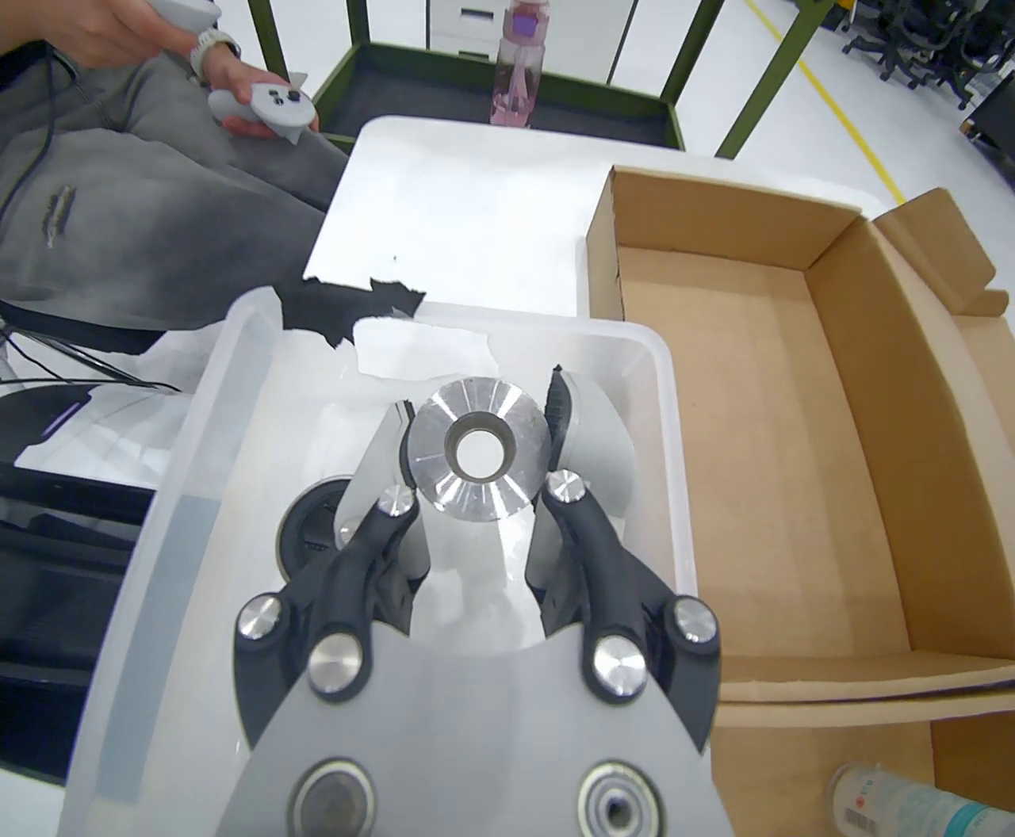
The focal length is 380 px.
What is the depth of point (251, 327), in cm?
16.8
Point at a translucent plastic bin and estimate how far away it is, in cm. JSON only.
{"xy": [160, 757], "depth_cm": 16.5}
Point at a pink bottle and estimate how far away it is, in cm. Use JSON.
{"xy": [523, 44], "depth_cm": 54.2}
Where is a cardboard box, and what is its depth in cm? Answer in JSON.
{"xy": [844, 356], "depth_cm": 28.6}
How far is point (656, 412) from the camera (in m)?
0.163
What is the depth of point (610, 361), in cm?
19.0
